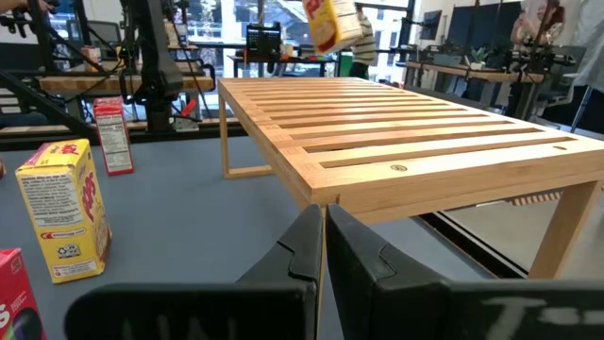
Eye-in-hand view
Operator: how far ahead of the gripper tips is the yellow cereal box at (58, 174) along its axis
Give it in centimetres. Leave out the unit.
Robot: 14
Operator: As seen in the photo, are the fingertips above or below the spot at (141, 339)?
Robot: above
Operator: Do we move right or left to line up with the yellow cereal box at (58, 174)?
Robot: left
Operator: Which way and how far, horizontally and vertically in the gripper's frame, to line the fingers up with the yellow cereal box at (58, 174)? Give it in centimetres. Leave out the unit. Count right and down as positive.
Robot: (-22, 4)
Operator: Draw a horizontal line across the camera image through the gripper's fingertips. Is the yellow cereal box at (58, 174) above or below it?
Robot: above
